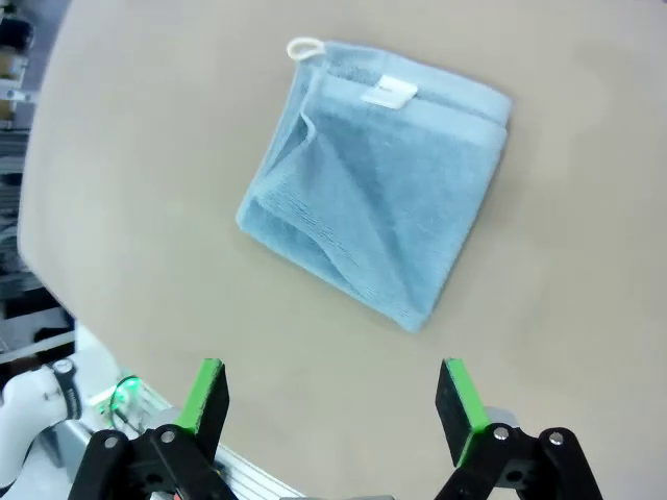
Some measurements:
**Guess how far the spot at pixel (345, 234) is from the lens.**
The depth of the spot at pixel (345, 234) is 30.2 centimetres.

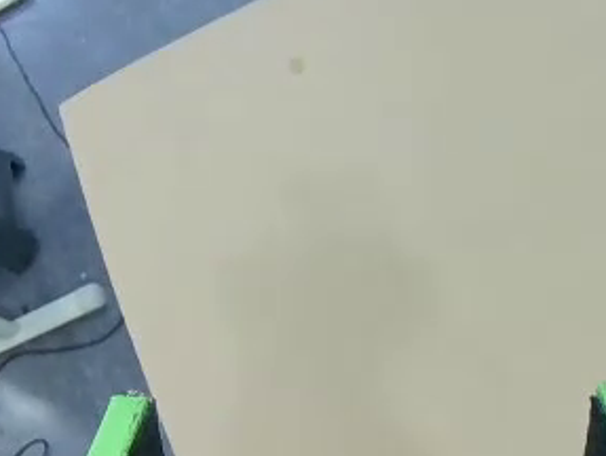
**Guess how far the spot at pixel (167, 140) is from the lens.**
The depth of the spot at pixel (167, 140) is 78.8 centimetres.

